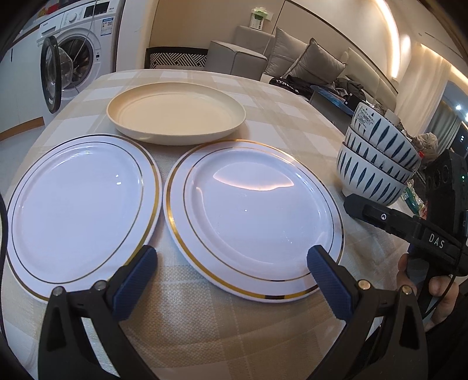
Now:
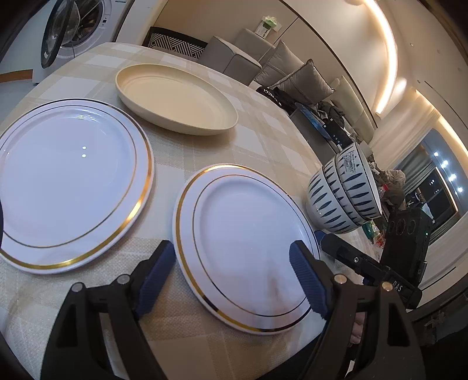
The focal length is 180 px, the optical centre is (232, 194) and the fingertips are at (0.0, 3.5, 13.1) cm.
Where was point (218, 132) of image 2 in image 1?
[226, 133]
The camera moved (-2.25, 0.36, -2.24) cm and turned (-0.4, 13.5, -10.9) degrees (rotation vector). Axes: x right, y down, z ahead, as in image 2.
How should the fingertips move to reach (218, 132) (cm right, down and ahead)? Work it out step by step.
Same point in image 1: (226, 133)
Lens distortion: small
Corrected for the turn = (226, 133) rotated by (0.4, -13.5, 10.9) degrees = (195, 126)
Disparity in x = 195 - 218 = -23 px
Pixels from centre = 195 - 232 = -37 px
Depth = (focal length * move right - pixels from centre * move ahead) / disparity = (180 * (-2.25) - (-37) * (-2.24)) / (-23) = (-405 - 82.88) / (-23) = -487.88 / (-23) = 21.2 cm
Right of the camera ≈ -1.8 cm
Down from the camera ≈ -7.6 cm
Offset = (right, down, depth) - fingertips = (-1.8, -7.6, 21.2) - (0.0, 3.5, 13.1) = (-1.8, -11.1, 8.1) cm
If I closed now, would that point be between the fingertips? no
